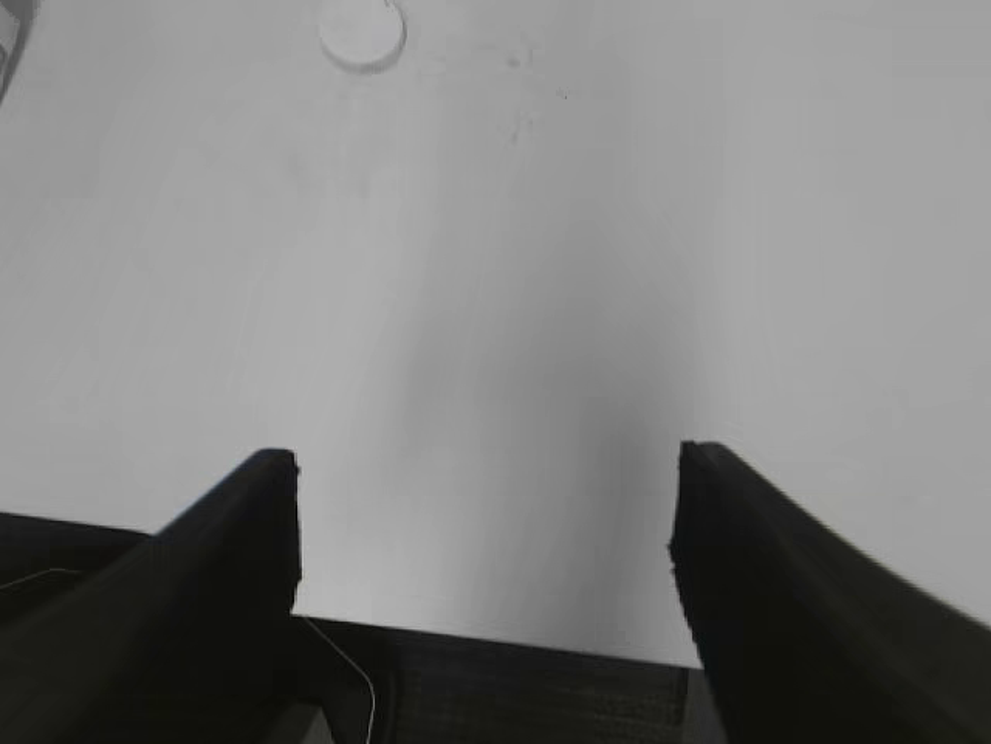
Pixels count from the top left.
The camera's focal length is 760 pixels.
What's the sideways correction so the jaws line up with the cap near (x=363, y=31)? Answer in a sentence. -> The side-to-side move that centers the gripper on the cap near (x=363, y=31) is 5.4 cm to the left.
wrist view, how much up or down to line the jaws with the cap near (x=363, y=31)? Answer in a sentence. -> Aligning the fingers with the cap near (x=363, y=31), as seen in the wrist camera, takes a vertical move of 5.8 cm up.
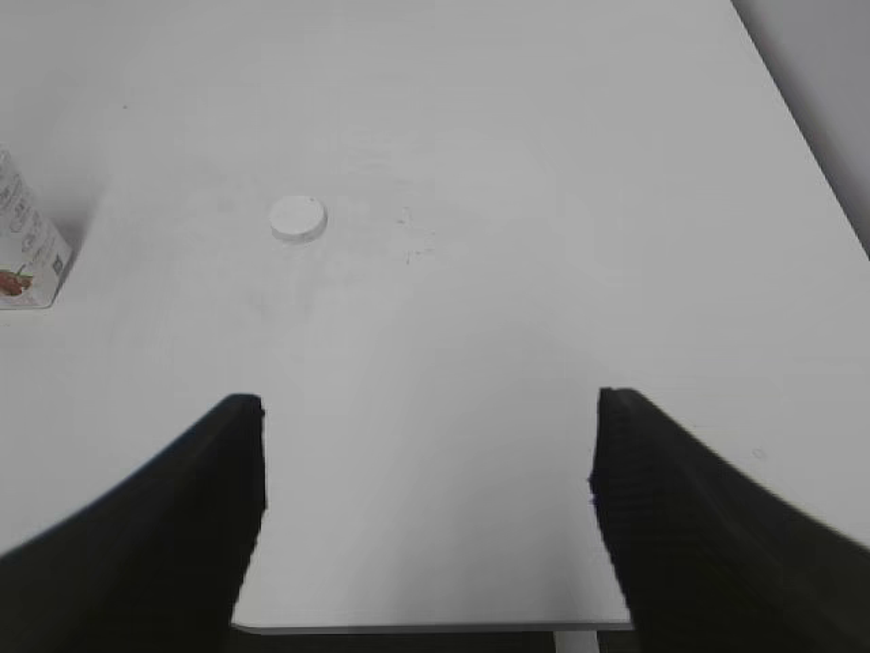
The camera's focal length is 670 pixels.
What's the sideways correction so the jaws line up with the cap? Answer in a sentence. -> The side-to-side move that centers the gripper on the cap is 8.7 cm to the left.
